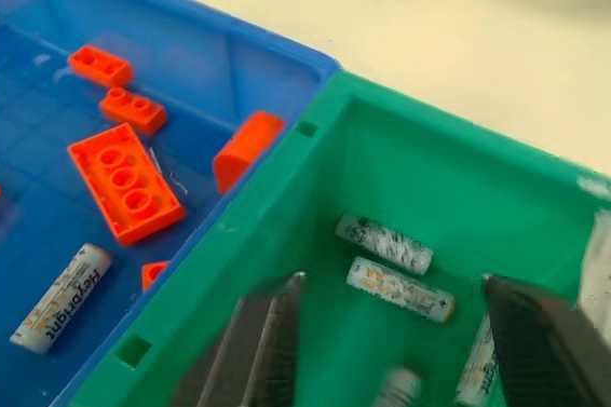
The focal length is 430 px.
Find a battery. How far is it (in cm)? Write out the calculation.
Position in the image: (55, 310)
Edge pixels: (25, 347), (102, 251)
Size in pixels = √((102 - 25)² + (347 - 251)²) = 123 px
Real size ≈ 4.7 cm
Distance from the camera = focal length · real size / size in pixels = 430 · 4.7 / 123 = 16.4 cm
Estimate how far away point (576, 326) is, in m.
0.070
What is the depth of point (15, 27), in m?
0.255
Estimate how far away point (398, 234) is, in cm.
19.8
